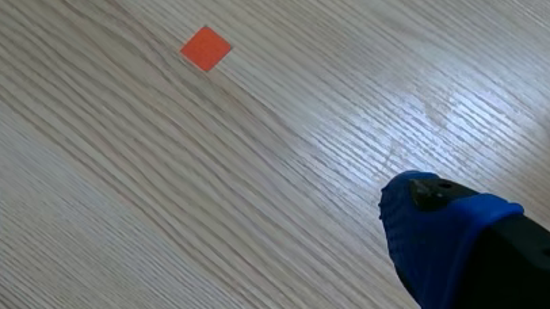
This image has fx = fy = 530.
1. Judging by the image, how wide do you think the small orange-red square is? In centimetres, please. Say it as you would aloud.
two centimetres
